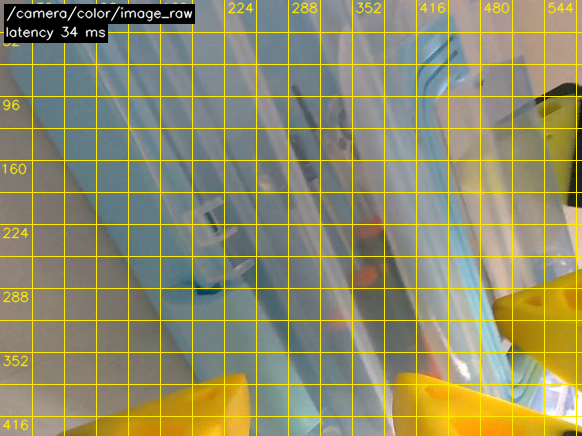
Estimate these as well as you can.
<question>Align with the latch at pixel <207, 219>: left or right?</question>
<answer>left</answer>
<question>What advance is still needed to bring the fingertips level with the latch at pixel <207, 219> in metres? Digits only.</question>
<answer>0.030</answer>
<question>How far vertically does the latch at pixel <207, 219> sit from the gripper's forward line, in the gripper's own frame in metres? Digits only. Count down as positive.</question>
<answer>-0.032</answer>
